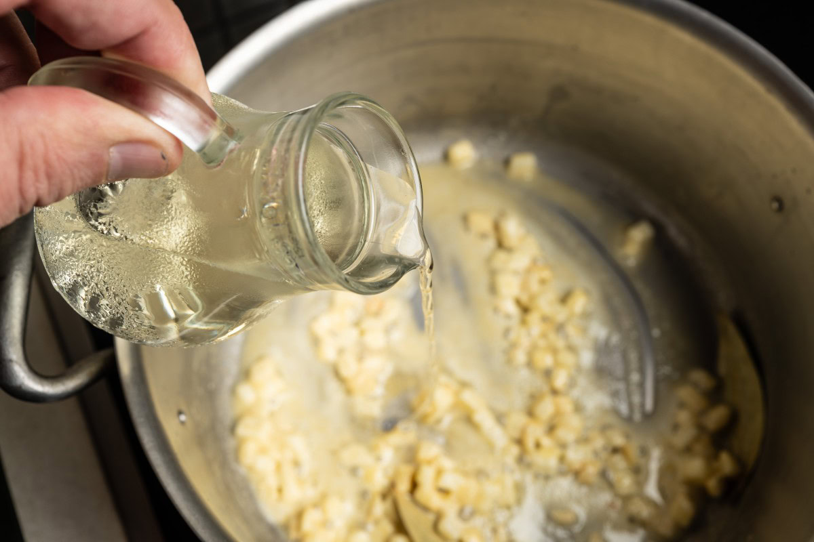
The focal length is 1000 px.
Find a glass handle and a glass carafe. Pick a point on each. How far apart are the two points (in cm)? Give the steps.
Glass handle: at (147, 101), depth ≈ 21.8 cm
Glass carafe: at (231, 210), depth ≈ 23.0 cm
Offset across the image ≈ 2.8 cm
Depth offset = 23.0 - 21.8 = 1.2 cm
Total distance = sqrt(offset across the image^2 + depth offset^2) = sqrt(2.8^2 + 1.2^2) = 3.0 cm
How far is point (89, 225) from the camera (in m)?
0.237
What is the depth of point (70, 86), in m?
0.219
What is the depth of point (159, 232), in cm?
23.2
